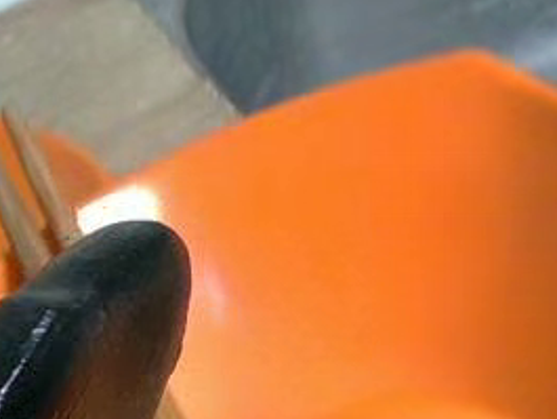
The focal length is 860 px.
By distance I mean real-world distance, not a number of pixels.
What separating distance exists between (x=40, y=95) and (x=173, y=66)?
0.05 meters

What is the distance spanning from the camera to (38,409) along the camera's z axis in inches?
2.74

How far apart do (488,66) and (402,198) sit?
0.120 ft

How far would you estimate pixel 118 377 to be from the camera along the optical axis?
84 mm

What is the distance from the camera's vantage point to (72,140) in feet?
1.01

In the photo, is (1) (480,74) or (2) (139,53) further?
(2) (139,53)

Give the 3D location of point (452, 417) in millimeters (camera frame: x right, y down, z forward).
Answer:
(41, 49, 197)

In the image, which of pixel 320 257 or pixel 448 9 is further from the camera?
pixel 448 9

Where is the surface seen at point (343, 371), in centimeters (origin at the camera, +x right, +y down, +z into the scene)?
(1.6, 3.9, 20.6)

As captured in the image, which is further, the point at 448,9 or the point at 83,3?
the point at 448,9

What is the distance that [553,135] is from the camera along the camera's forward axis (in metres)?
0.18

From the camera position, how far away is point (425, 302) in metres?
0.20

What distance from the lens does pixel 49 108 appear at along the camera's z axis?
0.33 m

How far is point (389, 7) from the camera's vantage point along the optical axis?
0.51m

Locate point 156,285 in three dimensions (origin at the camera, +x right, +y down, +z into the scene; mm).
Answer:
(-13, 8, 96)

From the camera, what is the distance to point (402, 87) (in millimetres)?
200

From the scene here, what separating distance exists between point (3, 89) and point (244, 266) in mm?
176

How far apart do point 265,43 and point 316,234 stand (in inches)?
10.55

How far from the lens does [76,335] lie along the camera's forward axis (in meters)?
0.08

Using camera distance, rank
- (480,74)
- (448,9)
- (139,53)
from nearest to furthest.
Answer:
(480,74) → (139,53) → (448,9)

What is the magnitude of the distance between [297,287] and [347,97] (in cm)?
4.7

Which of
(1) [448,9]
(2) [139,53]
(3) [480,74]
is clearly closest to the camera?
(3) [480,74]
